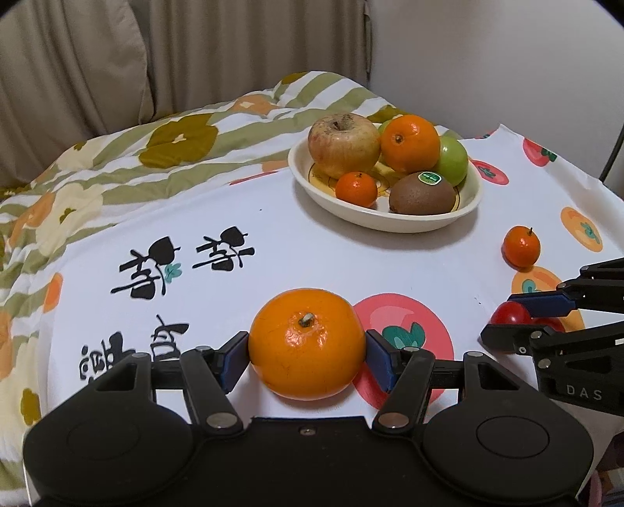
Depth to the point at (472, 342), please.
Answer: Approximately 18cm.
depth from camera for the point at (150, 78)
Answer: Approximately 83cm.
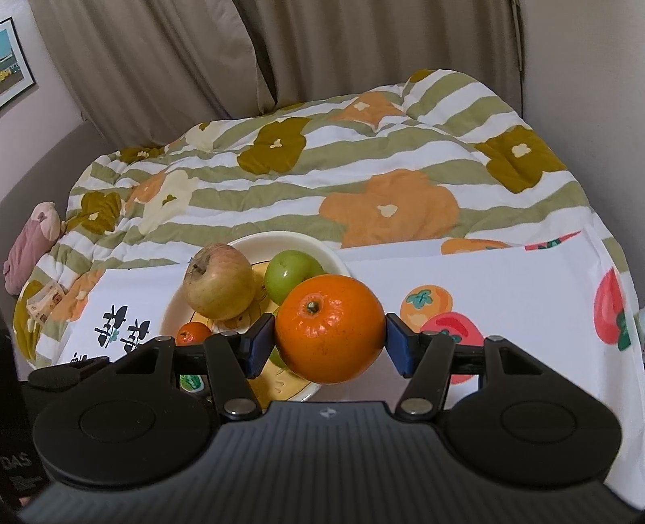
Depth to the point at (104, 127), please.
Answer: Approximately 128cm.
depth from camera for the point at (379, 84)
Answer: Approximately 111cm.
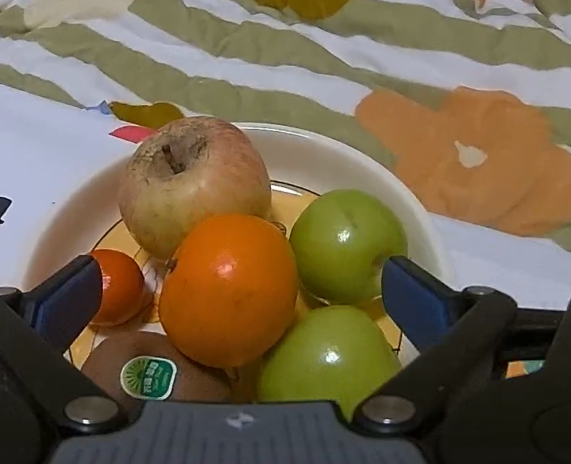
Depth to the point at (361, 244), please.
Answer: Approximately 21cm.
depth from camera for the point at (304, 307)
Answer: Approximately 24cm.
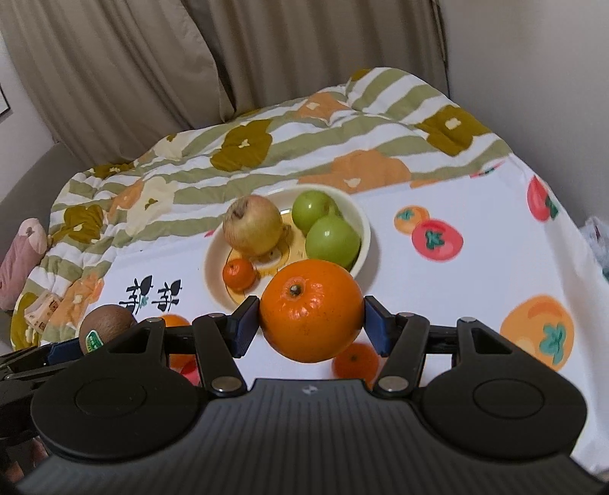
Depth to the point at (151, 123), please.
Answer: Approximately 123cm.
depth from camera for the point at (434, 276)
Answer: Approximately 27cm.
